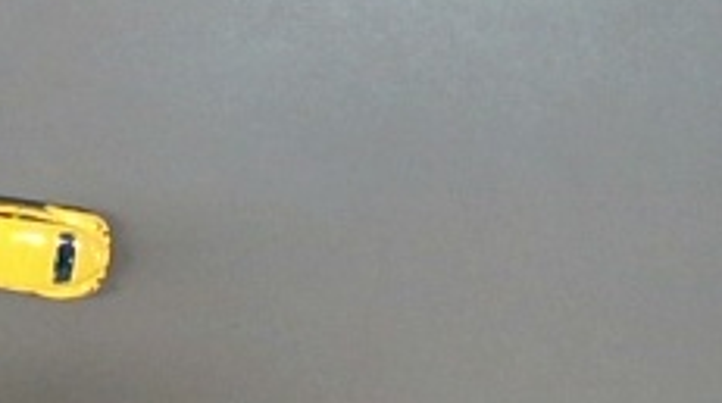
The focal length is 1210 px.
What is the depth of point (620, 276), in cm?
62.3
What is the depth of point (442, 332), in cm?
62.6
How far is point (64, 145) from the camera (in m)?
0.621
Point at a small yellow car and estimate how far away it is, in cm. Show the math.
Location: (4, 248)
Endpoints: (0, 290), (12, 200)
Span in pixels = sqrt((12 - 0)**2 + (290 - 200)**2) = 91 px
Real span ~ 4.4 cm
Distance from the camera = focal length * real span / span in pixels = 1210 * 4.4 / 91 = 58.5 cm
